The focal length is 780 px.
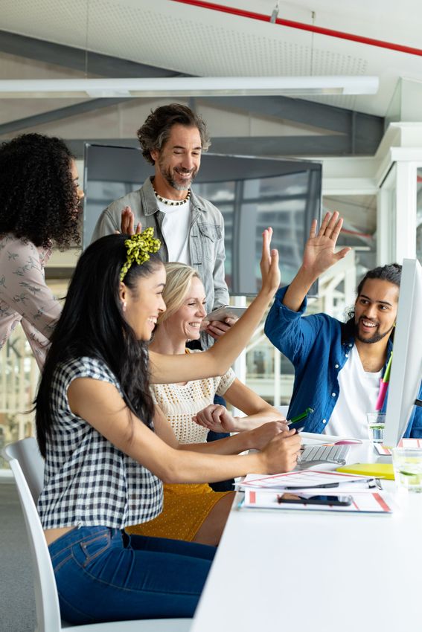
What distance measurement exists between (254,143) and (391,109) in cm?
98

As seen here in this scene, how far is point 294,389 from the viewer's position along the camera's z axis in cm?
278

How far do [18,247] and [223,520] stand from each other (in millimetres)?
1028

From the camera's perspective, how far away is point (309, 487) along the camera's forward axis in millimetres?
1419

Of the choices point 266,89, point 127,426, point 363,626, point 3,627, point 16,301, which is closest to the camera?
point 363,626

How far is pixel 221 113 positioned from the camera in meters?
5.70

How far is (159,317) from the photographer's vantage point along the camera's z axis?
2.44m

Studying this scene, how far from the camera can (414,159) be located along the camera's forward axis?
4.99 m

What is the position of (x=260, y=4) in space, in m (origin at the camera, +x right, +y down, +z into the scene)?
(0.28, -1.76, 4.42)

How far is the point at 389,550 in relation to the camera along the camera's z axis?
1066 millimetres

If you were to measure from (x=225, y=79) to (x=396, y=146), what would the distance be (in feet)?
4.71

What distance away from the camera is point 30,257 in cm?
230

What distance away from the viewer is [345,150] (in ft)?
18.5

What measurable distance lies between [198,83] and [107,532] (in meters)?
3.20

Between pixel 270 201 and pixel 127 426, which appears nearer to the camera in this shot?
pixel 127 426

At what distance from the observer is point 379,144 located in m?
5.61

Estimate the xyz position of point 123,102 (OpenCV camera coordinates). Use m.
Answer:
(-0.64, -1.56, 5.72)

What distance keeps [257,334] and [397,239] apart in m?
1.29

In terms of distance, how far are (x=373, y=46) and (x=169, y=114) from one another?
6.53 ft

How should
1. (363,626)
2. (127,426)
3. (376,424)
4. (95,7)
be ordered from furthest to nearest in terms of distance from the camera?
(95,7), (376,424), (127,426), (363,626)

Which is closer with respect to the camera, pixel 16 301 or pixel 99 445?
pixel 99 445

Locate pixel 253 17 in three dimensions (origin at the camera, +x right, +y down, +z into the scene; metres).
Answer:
(0.24, -1.72, 4.52)
